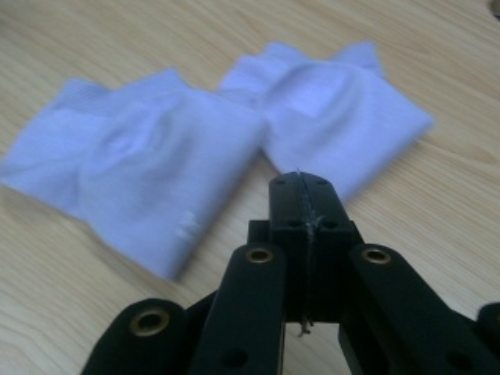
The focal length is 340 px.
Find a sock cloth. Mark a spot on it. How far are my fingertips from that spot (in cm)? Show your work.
Where the fingertips would meet: pixel (290, 207), depth ≈ 11.2 cm
Sock cloth: pixel (132, 155), depth ≈ 16.0 cm
Forward = object depth − fingertip depth = 16.0 − 11.2 = 4.8 cm
Right of the fingertips ≈ -7.1 cm
Down from the fingertips ≈ -2.1 cm
Distance = √(forward² + right² + down²) = √(4.8² + (-7.1)² + (-2.1)²) = 8.8 cm
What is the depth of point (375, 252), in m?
0.073
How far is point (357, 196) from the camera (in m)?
0.174
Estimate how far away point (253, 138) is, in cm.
16.0
